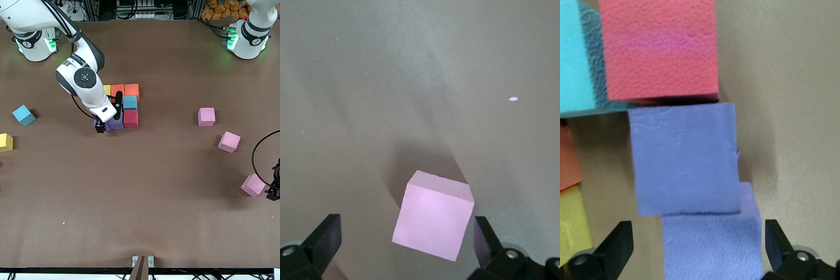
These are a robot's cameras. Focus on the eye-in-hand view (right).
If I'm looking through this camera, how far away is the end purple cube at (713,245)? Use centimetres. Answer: Approx. 12.4 centimetres
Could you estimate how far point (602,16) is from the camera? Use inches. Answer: Approx. 4.5 inches
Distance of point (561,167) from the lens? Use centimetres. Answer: Approx. 17.2 centimetres
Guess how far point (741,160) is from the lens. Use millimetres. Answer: Approx. 179 millimetres
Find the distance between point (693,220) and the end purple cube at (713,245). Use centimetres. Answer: Approx. 1.8 centimetres
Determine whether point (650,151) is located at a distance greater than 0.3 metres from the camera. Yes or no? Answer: No
